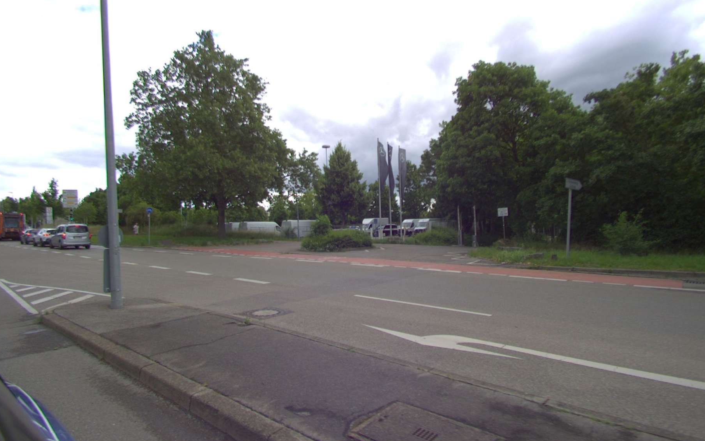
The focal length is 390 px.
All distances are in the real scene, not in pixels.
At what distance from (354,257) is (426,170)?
2640 cm

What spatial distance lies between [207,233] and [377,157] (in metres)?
24.4

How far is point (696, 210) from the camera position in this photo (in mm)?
17726

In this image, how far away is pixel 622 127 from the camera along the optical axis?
20412 millimetres

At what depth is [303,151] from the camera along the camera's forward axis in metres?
36.6

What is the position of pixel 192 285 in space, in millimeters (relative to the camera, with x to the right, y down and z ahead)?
(-4394, 1735, 10607)

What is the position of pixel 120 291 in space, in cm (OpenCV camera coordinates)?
(-587, 174, 975)

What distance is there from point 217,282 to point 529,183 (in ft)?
63.5

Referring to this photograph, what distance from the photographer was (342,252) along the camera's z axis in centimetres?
2267

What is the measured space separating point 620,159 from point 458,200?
10731mm

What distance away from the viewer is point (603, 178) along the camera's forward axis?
682 inches

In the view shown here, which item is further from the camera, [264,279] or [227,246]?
[227,246]

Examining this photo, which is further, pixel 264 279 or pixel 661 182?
pixel 661 182

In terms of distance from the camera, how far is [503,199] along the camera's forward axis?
87.4 feet

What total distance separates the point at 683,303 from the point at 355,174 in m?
36.0

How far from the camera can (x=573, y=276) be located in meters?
11.5

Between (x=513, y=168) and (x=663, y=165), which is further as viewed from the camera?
(x=513, y=168)

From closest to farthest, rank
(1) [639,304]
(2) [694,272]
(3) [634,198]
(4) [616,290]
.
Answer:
(1) [639,304]
(4) [616,290]
(2) [694,272]
(3) [634,198]

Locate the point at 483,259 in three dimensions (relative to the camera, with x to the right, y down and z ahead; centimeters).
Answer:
(564, 163, 1673)

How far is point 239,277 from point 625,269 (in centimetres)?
1198

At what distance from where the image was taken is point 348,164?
44054 millimetres

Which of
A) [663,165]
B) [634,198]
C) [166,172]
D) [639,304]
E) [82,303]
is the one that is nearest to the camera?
[639,304]

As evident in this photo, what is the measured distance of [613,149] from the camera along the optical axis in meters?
18.0
